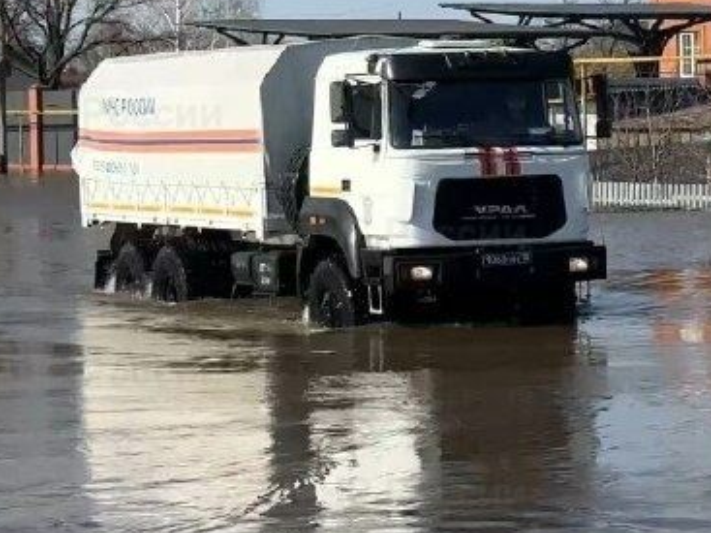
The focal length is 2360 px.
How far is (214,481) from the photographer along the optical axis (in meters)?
13.5

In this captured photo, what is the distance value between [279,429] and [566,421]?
1.94 metres

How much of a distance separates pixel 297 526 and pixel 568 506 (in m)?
1.49

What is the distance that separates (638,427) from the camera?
15544mm

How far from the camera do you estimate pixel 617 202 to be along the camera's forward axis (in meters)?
46.3

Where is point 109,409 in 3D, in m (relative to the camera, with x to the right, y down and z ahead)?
(-1.77, 1.03, 17.08)

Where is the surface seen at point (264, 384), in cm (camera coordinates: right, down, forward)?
(-71, 92, 1851)

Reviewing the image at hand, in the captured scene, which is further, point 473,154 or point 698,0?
point 698,0

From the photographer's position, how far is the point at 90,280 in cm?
3037

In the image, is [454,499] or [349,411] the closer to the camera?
[454,499]

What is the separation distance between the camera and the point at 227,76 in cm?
2494

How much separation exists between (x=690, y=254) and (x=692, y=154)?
14432 millimetres

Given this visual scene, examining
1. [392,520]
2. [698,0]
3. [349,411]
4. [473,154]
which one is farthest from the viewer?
[698,0]

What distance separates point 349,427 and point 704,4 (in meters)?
58.2

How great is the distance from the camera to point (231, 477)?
1367 cm

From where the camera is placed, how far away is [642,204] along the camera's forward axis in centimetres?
4567

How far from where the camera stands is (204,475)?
13.8m

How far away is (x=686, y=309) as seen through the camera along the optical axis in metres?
24.6

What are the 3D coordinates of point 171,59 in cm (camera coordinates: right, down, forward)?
(-208, -235, 2686)

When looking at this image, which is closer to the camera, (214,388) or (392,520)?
(392,520)

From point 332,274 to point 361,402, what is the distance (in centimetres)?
551

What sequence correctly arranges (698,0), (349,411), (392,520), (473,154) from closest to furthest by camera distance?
1. (392,520)
2. (349,411)
3. (473,154)
4. (698,0)

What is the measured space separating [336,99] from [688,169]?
1008 inches
